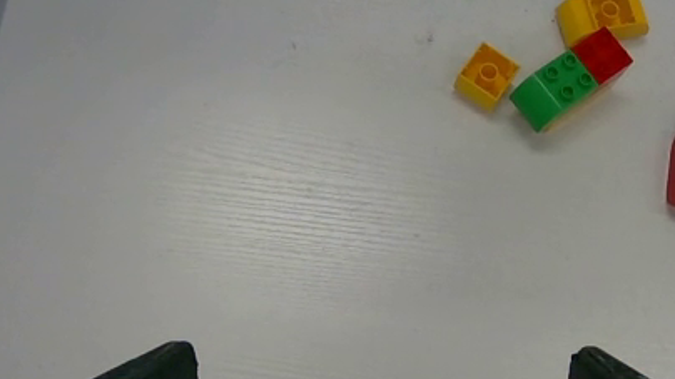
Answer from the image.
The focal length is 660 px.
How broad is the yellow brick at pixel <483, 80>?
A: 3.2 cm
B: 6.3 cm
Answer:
A: 3.2 cm
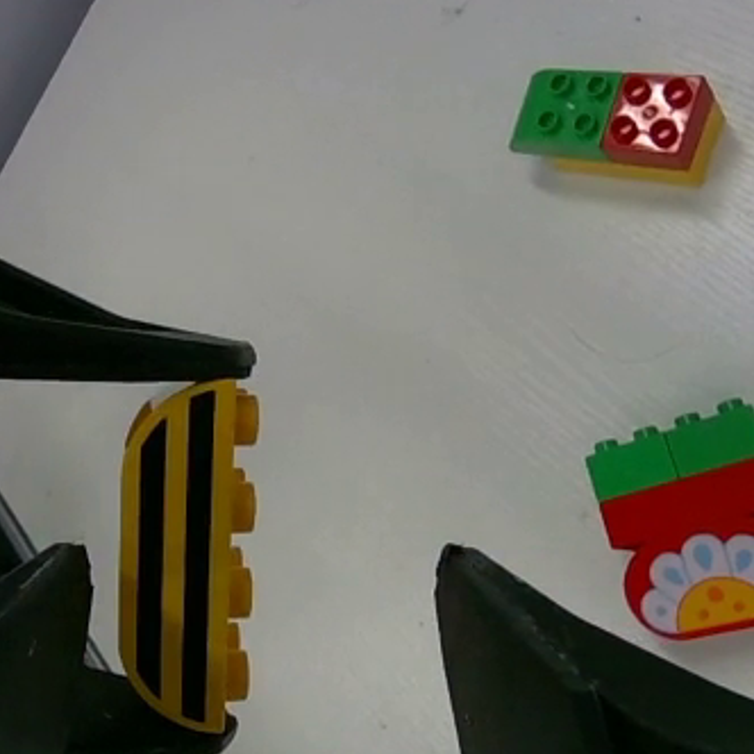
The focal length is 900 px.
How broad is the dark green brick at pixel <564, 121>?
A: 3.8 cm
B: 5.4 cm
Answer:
A: 3.8 cm
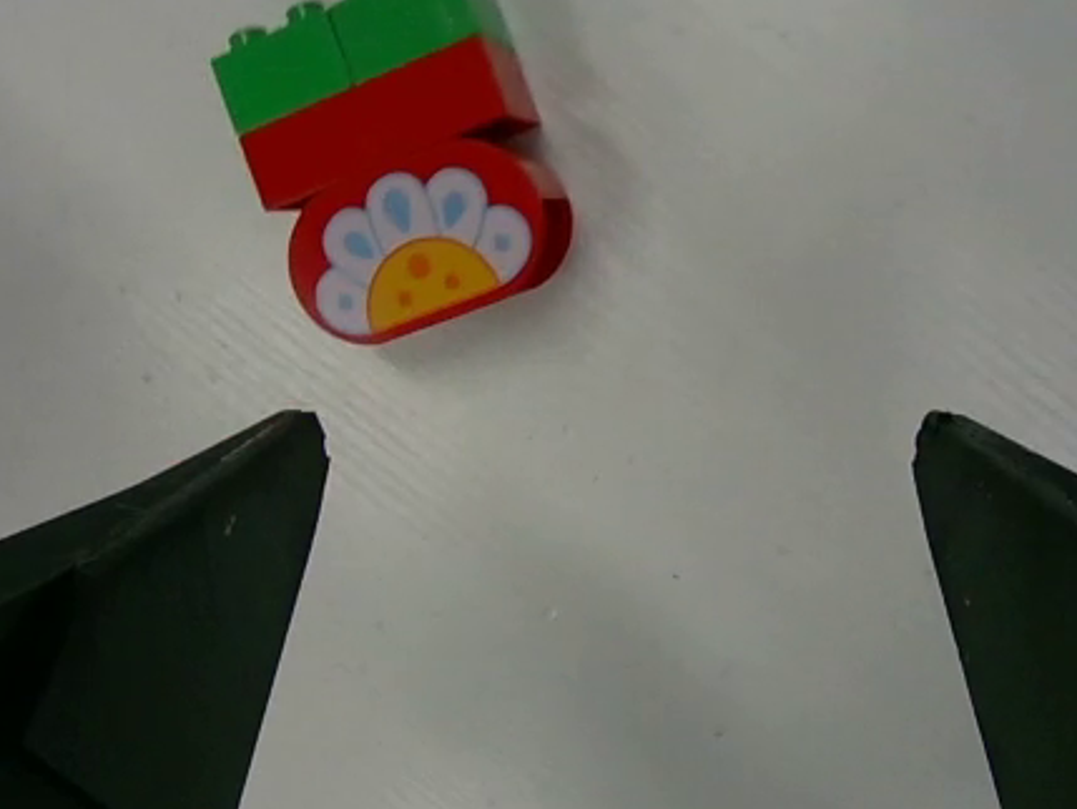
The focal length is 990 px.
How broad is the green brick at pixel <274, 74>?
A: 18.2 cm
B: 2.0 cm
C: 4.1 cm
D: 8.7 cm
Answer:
B: 2.0 cm
